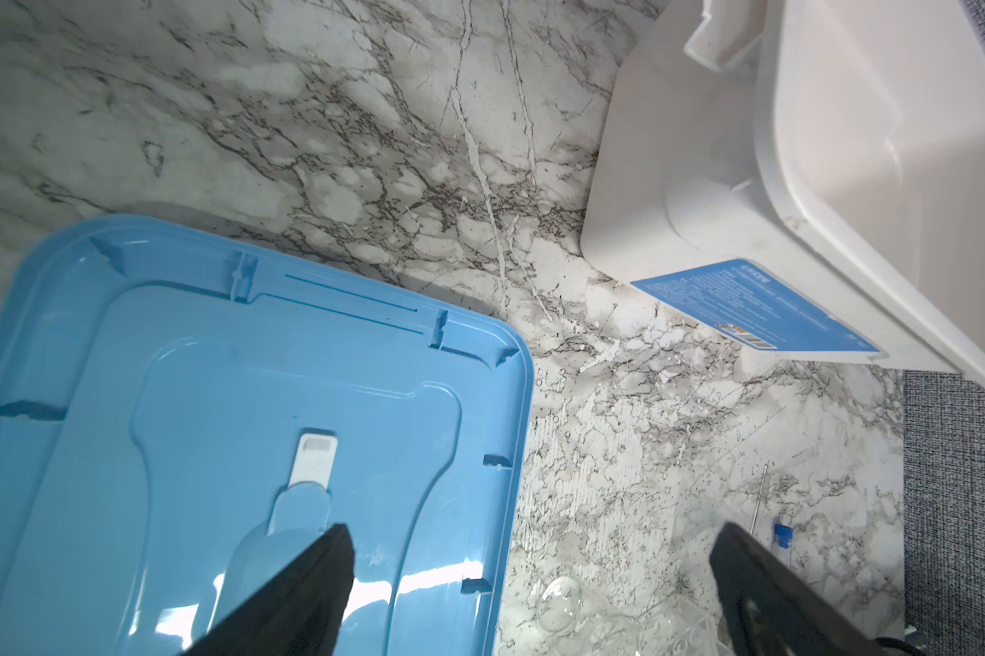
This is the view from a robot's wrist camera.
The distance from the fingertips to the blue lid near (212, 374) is nineteen centimetres.
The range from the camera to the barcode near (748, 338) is thirty-five centimetres.
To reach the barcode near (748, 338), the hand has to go right.
